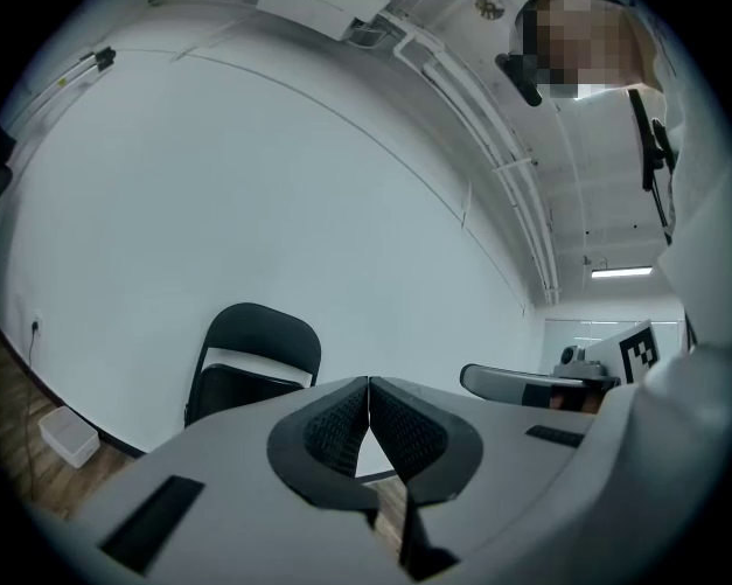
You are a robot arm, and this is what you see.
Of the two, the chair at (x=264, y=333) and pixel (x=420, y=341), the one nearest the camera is the chair at (x=264, y=333).
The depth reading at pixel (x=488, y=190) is one thousand eight hundred six millimetres.
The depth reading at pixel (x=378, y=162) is nine hundred thirty-one millimetres.
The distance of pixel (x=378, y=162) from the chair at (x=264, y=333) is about one thousand one hundred three millimetres.
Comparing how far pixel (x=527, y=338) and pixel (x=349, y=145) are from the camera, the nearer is pixel (x=349, y=145).
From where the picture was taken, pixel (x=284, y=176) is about six hundred sixty-two millimetres away.
